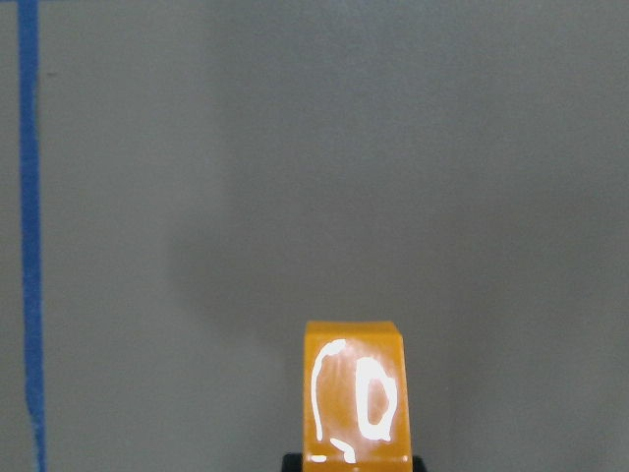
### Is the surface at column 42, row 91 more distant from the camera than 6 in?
Yes.

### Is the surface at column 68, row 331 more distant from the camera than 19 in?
No.

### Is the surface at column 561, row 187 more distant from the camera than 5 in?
Yes.

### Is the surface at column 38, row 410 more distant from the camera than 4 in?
Yes.

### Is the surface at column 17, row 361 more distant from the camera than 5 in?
Yes.

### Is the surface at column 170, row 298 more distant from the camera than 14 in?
No.

